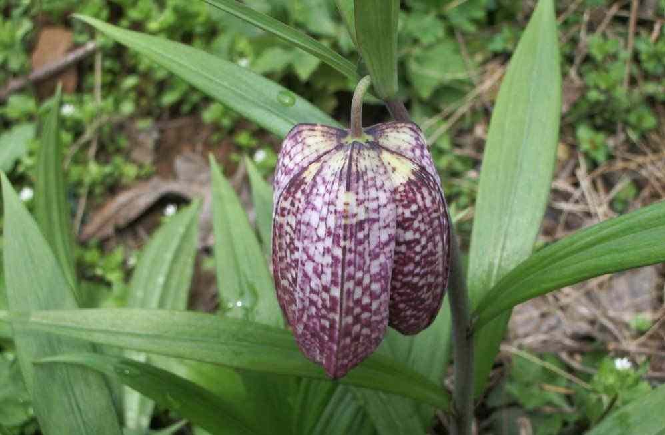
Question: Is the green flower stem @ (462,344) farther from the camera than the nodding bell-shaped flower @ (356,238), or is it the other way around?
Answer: I think the green flower stem.

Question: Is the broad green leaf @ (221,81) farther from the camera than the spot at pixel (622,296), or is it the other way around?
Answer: I think the spot at pixel (622,296).

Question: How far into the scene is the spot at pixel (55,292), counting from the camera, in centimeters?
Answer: I'd estimate 24.9 cm.

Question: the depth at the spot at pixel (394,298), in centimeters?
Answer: Close to 19.5 cm.

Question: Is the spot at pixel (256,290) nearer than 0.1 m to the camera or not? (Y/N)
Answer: N

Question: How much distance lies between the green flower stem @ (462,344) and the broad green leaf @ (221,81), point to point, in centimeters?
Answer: approx 6.9 cm

